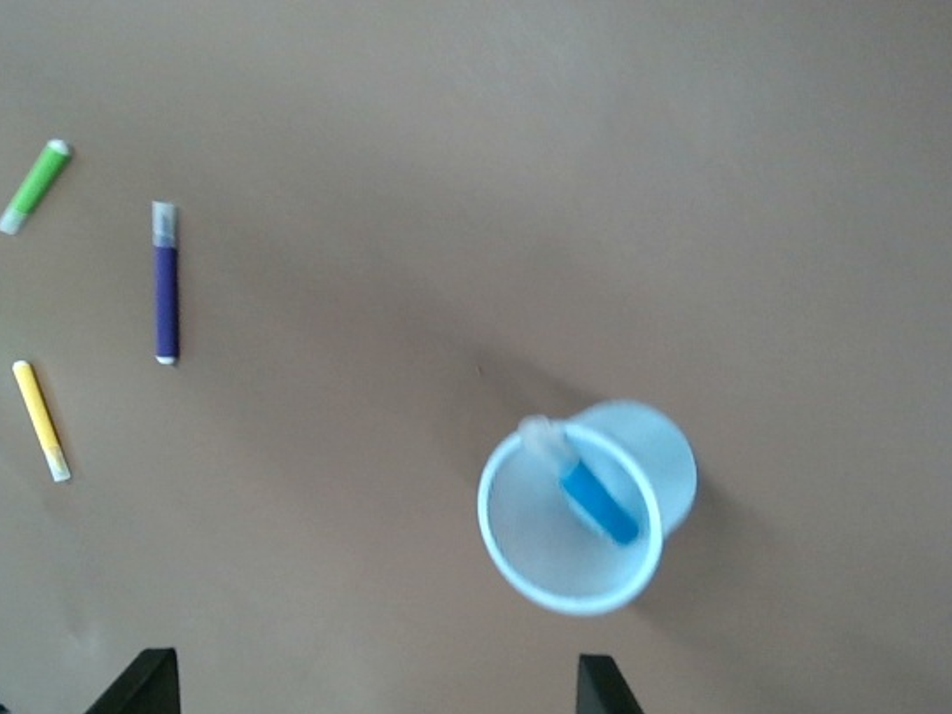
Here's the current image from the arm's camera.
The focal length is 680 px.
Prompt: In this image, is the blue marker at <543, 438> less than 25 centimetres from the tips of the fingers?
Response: yes

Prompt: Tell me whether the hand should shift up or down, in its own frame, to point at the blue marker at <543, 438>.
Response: up

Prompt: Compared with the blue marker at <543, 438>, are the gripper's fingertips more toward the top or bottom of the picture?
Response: bottom

